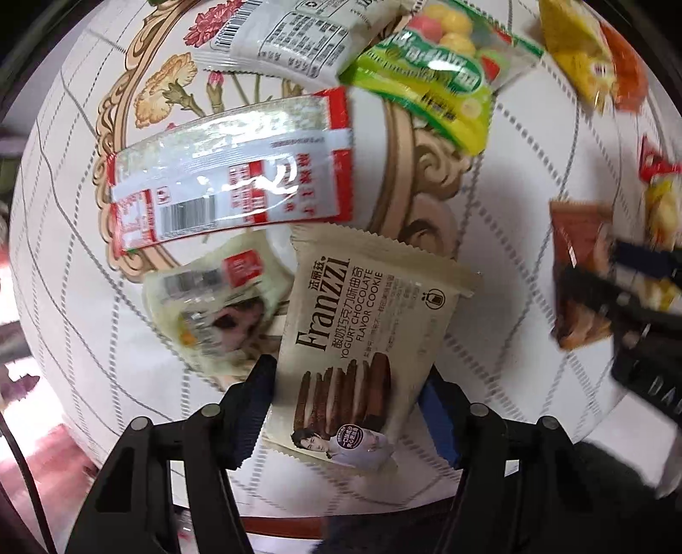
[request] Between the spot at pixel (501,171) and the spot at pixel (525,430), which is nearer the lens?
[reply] The spot at pixel (525,430).
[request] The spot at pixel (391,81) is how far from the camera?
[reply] Its depth is about 3.6 inches.
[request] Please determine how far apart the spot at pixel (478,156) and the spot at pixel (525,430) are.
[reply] ~4.6 inches
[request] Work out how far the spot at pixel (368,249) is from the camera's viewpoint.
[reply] 3.5 inches from the camera.
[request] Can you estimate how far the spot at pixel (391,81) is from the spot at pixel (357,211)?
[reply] It's about 2.7 inches.
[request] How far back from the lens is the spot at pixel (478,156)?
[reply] Maybe 3.9 inches.
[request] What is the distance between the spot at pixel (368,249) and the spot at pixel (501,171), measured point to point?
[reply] Approximately 3.2 inches.
